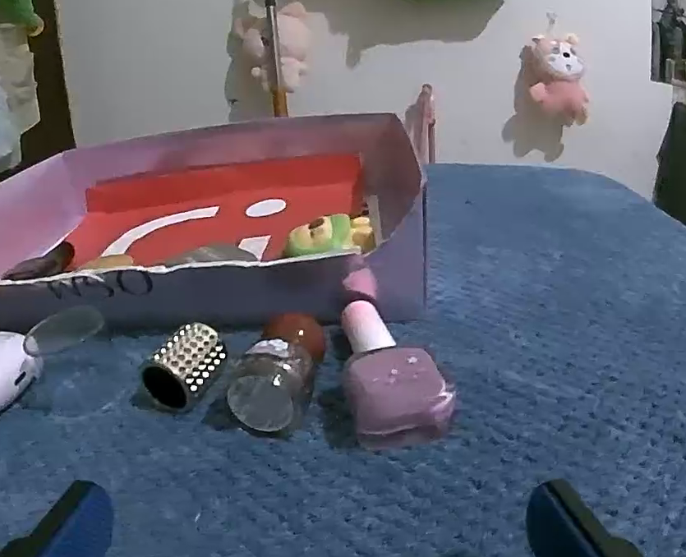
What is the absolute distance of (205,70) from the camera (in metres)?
1.312

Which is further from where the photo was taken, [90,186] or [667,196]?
[667,196]

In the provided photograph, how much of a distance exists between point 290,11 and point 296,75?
18.5 centimetres

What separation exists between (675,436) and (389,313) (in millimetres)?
138

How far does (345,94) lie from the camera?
1.329 metres

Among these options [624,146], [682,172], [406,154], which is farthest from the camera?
[624,146]

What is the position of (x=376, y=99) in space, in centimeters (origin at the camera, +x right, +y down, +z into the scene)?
(9.6, -49.5, 133.2)

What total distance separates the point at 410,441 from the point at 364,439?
1.6 cm

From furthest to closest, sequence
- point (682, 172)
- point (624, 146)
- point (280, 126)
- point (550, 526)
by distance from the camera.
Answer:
point (624, 146), point (682, 172), point (280, 126), point (550, 526)

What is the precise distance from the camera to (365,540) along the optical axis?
13.0 centimetres

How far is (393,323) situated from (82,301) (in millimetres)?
155

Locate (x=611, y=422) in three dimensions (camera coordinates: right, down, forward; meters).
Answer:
(0.101, 0.051, 0.164)

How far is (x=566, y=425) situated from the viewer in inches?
6.51

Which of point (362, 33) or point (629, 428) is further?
point (362, 33)

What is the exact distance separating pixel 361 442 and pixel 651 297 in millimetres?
194

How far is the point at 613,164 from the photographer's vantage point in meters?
1.351

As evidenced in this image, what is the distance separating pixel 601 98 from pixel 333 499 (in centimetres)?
148.5

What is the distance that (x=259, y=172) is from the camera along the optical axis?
1.377ft

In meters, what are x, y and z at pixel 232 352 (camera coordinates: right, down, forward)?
(-0.050, 0.033, 0.222)

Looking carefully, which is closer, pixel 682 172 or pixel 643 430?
pixel 643 430

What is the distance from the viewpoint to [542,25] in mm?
1196

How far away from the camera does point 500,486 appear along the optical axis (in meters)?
0.144

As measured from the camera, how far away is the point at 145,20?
1243 millimetres
